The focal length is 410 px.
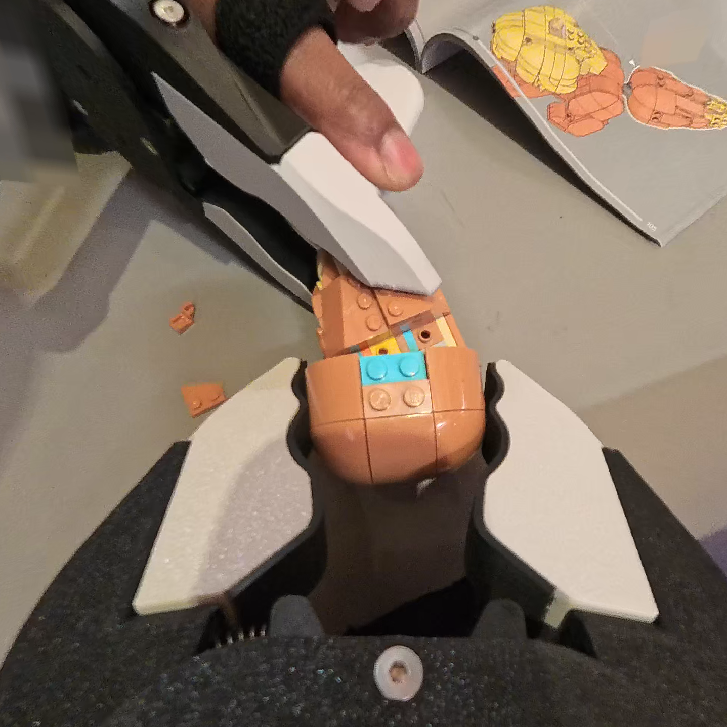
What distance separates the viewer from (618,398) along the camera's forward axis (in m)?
0.159

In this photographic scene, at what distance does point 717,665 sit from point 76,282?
0.273m

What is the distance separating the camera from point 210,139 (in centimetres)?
12.5

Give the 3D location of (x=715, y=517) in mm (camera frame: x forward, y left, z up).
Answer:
(135, -131, -57)

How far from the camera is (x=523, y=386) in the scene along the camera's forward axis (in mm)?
108

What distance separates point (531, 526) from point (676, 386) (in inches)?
5.33

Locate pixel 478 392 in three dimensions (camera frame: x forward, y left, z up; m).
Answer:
(0.099, -0.030, -0.008)

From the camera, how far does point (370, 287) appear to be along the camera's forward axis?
0.134 m

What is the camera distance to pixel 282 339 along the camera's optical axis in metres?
0.194

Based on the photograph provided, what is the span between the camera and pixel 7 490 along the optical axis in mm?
182

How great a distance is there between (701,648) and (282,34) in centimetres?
15.1

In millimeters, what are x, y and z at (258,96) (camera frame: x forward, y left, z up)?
(110, 25, 66)

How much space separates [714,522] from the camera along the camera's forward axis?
134 millimetres

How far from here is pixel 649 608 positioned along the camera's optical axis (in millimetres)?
55

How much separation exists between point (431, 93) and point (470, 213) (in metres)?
0.095

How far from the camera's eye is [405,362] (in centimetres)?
9.7
